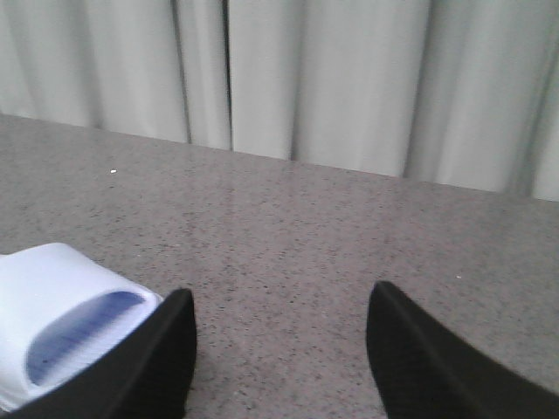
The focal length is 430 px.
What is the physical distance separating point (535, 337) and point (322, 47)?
0.41 meters

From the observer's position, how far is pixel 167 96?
2.152 ft

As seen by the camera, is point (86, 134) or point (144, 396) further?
point (86, 134)

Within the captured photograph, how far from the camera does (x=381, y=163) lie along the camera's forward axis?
23.94 inches

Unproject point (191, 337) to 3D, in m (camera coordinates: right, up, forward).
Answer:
(-0.022, -0.034, 0.105)

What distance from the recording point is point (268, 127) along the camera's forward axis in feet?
2.07

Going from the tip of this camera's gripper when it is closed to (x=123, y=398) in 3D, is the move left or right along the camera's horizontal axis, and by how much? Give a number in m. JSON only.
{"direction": "left", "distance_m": 0.025}

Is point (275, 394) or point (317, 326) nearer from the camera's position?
point (275, 394)

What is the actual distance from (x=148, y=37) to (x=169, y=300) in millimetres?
594

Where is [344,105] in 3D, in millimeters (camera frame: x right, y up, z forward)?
(86, 133, 595)

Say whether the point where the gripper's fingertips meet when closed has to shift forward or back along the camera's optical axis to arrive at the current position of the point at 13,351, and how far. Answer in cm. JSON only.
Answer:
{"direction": "forward", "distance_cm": 10.8}

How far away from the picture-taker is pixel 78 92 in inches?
27.65

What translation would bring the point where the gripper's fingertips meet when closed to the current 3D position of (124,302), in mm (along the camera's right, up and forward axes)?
(-102, -34, 158)

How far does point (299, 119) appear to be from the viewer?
2.075 feet

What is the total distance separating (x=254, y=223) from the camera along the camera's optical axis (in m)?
0.50

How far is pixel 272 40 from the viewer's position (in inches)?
22.28

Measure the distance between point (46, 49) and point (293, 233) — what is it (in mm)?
504

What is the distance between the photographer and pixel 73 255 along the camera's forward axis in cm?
29.8

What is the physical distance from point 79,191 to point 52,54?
0.27 m

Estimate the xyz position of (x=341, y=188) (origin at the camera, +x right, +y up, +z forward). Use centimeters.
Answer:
(7.9, 1.5, 57.7)

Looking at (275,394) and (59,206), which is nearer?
(275,394)

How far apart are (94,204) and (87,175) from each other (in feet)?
0.27

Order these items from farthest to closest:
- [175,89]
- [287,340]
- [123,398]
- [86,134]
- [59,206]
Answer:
[86,134], [175,89], [59,206], [287,340], [123,398]

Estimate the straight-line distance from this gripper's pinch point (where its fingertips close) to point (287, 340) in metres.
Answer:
0.25

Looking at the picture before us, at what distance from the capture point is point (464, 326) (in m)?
0.37

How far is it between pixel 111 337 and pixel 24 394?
0.05 meters

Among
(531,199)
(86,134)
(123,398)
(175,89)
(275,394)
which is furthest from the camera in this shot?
(86,134)
